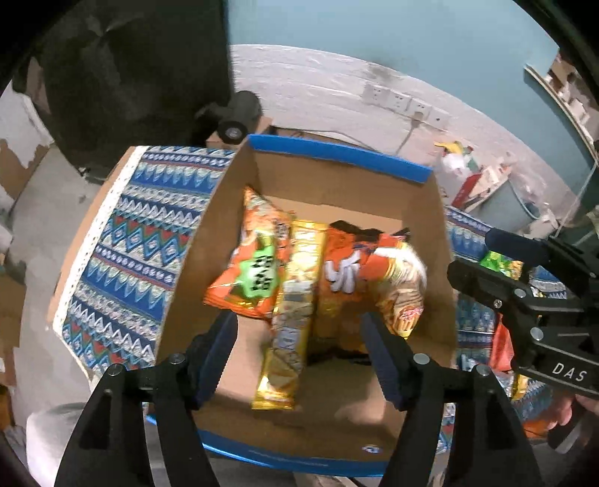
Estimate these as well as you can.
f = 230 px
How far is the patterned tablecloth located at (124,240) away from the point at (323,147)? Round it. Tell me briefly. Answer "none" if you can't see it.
My estimate is 33 cm.

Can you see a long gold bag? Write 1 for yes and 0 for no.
1

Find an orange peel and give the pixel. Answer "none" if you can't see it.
none

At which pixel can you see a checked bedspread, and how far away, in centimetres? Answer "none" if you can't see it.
none

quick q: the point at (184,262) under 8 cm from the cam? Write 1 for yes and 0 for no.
0

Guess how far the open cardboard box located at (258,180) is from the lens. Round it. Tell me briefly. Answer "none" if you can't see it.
About 31 cm from the camera.

